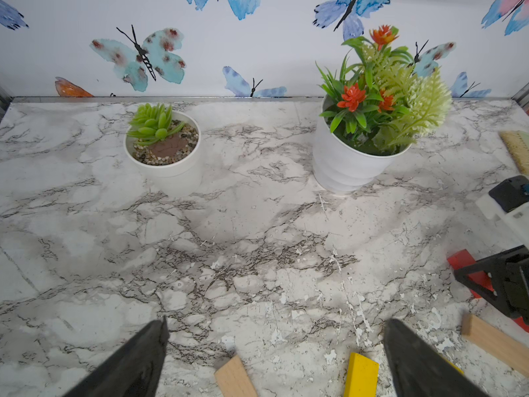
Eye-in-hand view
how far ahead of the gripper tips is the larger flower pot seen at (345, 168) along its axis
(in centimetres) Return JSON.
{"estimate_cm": 23.1}
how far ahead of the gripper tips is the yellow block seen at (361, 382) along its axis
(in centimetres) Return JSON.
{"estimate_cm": 7.6}
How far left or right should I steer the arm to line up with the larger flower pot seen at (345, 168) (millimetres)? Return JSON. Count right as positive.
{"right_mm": 104}
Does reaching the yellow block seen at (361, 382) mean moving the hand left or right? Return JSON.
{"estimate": "right"}
